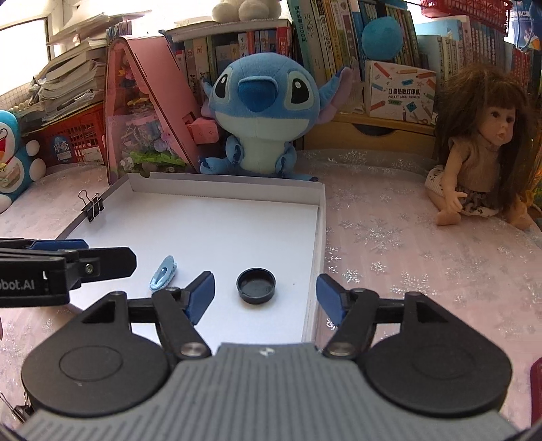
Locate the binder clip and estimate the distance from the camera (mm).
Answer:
[91,208], 283 mm

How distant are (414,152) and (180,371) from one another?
1.450 ft

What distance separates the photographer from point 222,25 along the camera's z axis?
0.33 meters

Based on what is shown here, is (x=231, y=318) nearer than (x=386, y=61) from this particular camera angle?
Yes

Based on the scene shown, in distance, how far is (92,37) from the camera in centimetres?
30.0

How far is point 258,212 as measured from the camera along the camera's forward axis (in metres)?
0.31

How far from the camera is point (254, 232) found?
0.916ft

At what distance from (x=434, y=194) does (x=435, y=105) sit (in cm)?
16.2

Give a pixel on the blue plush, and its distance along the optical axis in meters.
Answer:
(264,115), 0.281 meters

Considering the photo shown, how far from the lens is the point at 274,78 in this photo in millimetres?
260

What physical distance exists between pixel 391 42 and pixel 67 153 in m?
0.71

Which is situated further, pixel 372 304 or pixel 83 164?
pixel 83 164

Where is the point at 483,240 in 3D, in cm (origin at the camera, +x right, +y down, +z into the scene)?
(28.7, 3.2, 24.4)

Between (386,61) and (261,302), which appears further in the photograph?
(386,61)

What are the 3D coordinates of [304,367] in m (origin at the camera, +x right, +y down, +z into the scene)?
(0.008, 0.035, 0.050)

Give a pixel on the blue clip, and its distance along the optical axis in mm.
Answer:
[163, 273], 222 mm

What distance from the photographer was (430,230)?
10.62 inches

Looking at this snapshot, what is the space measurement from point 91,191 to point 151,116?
7.43 inches

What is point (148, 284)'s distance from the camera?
0.731 feet

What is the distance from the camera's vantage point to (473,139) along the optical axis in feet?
0.85

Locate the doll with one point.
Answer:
[484, 153]
